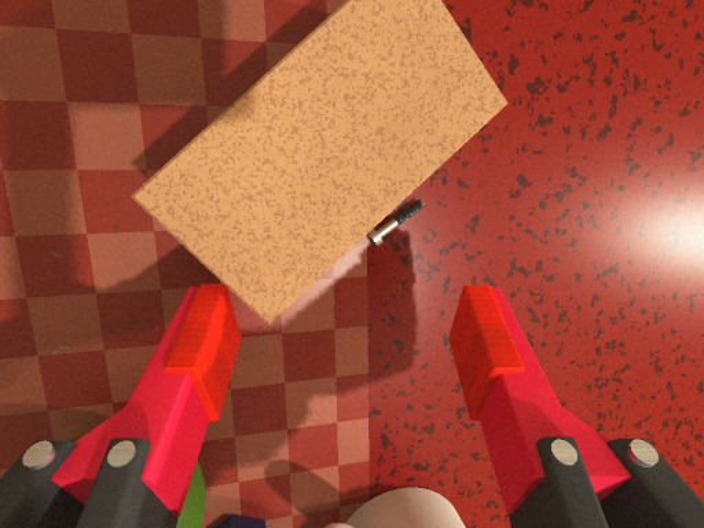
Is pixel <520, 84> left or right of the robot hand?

right

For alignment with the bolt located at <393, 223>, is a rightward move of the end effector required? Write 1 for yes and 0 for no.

1

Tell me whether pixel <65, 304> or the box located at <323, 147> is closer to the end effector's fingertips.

the box located at <323, 147>

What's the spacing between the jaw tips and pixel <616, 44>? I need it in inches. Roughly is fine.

6 inches

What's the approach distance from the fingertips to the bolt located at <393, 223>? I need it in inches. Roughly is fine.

2 inches

